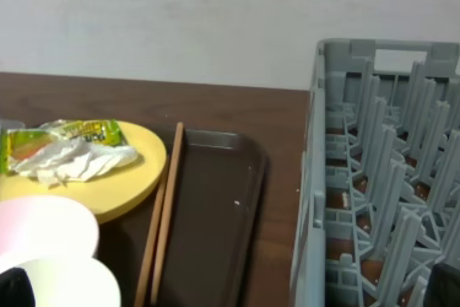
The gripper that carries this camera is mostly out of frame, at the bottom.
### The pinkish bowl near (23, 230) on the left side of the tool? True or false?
True

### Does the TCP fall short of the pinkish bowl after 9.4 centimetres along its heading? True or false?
True

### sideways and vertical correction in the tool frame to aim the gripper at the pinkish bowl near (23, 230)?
Left by 15.7 centimetres; down by 11.2 centimetres

